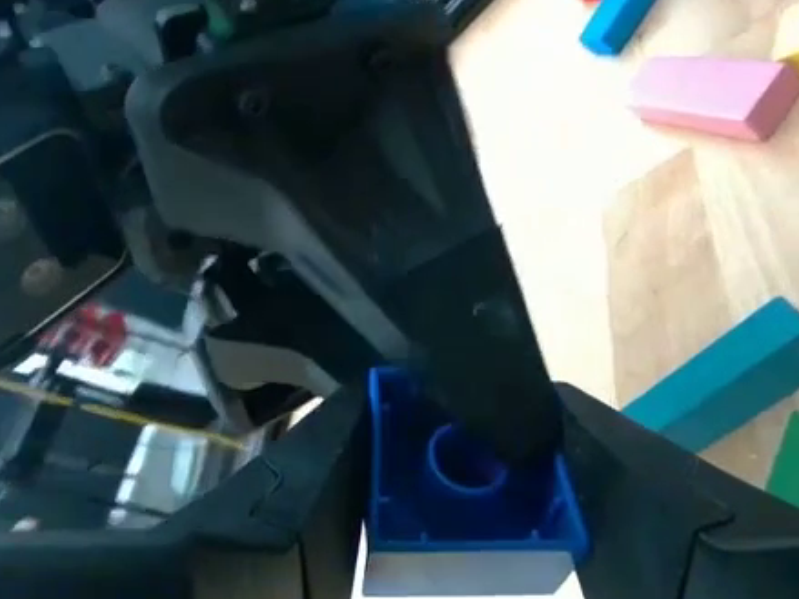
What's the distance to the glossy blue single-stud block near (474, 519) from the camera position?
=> ~3.6 inches
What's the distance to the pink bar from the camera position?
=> ~8.6 inches
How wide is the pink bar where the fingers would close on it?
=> ~1.1 inches
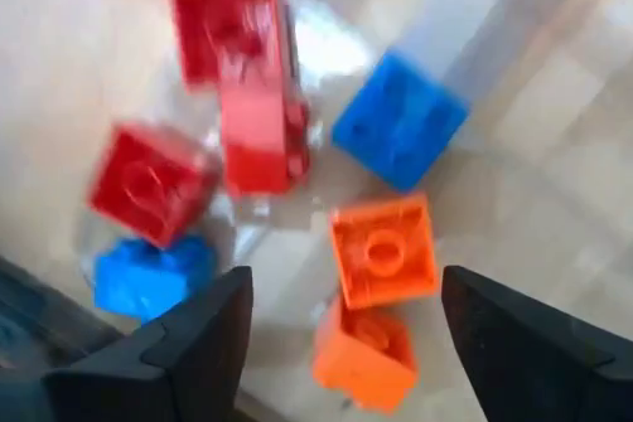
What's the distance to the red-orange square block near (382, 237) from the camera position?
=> ~5.2 inches
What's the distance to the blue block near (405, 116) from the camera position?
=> ~4.8 inches
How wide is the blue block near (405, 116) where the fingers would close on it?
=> ~1.2 inches
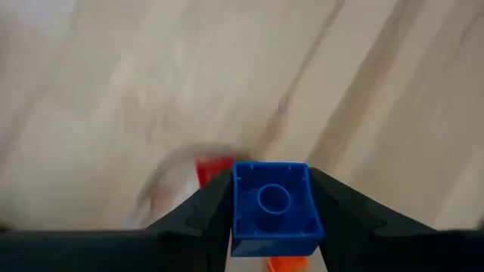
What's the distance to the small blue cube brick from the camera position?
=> ~3.4 inches
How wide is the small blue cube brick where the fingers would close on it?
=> ~1.1 inches
